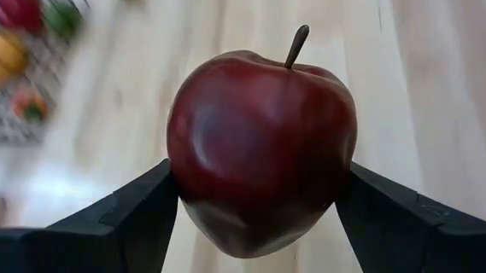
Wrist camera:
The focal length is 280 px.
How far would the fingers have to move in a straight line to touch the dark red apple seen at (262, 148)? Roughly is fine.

about 4cm

